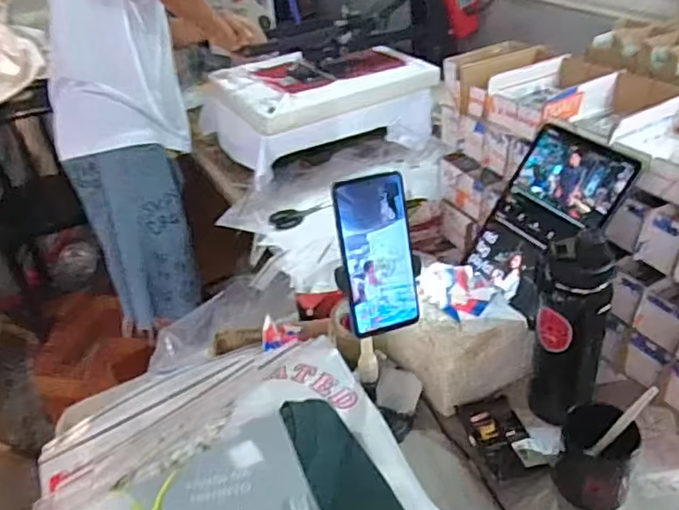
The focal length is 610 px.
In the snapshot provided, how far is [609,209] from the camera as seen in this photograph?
0.781 metres

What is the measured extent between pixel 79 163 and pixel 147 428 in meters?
0.837

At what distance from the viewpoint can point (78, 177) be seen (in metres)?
1.449

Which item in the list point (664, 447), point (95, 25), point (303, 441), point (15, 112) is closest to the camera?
point (303, 441)

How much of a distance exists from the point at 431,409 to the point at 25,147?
218.4cm

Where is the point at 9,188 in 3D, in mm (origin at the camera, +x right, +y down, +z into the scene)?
(-1296, -261, 2411)

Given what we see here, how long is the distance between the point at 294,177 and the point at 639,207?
0.931m

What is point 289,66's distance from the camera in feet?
5.526

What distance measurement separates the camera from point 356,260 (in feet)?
2.061

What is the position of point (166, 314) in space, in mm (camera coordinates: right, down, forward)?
(-444, 152, 1579)

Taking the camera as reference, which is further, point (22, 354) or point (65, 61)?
point (22, 354)

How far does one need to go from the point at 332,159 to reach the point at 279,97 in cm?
21.2

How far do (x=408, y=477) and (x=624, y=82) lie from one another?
2.218 feet

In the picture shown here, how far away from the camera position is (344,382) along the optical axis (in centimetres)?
70.9

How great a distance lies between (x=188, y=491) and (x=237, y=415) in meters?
0.110

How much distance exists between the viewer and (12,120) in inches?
92.16

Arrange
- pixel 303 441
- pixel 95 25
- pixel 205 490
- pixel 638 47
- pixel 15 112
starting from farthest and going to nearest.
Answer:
pixel 15 112
pixel 95 25
pixel 638 47
pixel 303 441
pixel 205 490

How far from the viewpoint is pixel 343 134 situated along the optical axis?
5.067ft

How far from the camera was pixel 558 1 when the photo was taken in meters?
1.526

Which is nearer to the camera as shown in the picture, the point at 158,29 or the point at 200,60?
the point at 158,29

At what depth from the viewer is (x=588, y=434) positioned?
0.704 m

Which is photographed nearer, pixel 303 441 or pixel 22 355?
pixel 303 441

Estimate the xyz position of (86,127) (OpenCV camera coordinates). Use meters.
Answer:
(-0.570, -0.287, 1.386)
